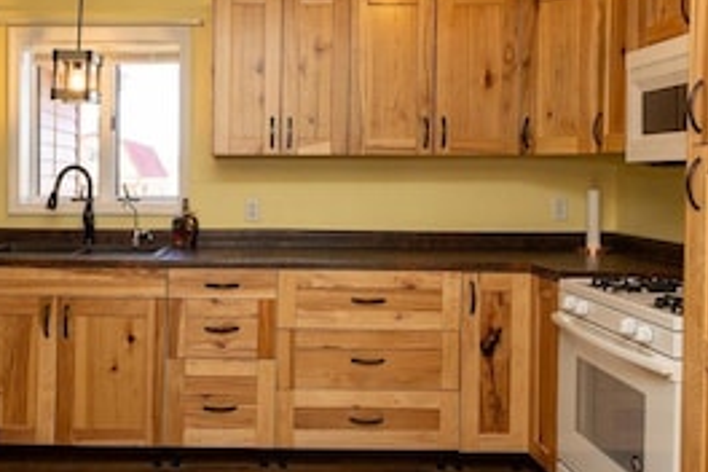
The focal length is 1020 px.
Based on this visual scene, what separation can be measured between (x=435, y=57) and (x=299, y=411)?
5.44 feet

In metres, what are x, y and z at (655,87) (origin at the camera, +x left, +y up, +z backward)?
(-1.01, 0.50, -3.57)

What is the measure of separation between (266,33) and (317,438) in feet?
5.82

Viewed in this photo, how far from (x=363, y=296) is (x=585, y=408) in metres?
1.12

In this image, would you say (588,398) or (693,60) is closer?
(693,60)

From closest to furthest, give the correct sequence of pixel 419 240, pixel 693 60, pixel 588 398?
pixel 693 60
pixel 588 398
pixel 419 240

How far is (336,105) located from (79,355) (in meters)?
1.55

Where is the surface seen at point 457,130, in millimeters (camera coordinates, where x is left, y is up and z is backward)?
(-444, 462, -4560)

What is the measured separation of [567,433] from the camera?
3602 millimetres

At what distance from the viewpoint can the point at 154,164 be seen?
4.83m

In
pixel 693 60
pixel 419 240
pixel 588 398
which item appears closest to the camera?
pixel 693 60

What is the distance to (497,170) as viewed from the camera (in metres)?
4.91

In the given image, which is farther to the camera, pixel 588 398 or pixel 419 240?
pixel 419 240

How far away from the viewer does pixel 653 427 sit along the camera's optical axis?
9.09 ft

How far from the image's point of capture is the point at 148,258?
13.7 feet

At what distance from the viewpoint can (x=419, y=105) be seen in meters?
4.55

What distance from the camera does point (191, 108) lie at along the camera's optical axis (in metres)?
4.82

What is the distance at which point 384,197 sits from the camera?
4.88 meters

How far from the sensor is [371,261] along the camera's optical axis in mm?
4334

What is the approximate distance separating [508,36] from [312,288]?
1.43m

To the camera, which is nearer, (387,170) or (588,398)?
(588,398)

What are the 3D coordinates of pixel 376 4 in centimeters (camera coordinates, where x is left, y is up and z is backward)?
(-9, 101, -454)

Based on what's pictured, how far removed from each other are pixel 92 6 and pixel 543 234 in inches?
94.0
